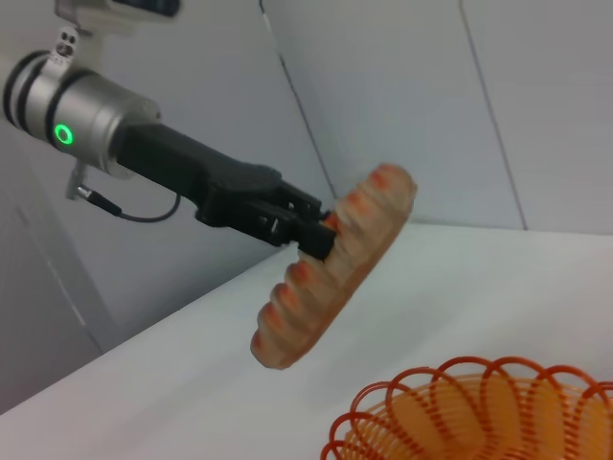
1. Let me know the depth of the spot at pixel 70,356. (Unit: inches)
45.6 inches
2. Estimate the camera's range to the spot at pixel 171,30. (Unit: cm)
90.4 centimetres
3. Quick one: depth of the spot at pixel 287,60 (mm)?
976 millimetres
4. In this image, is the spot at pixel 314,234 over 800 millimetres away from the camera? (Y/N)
N
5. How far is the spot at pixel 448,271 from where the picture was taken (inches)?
24.4 inches
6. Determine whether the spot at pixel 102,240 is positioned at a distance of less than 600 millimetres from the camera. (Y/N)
N
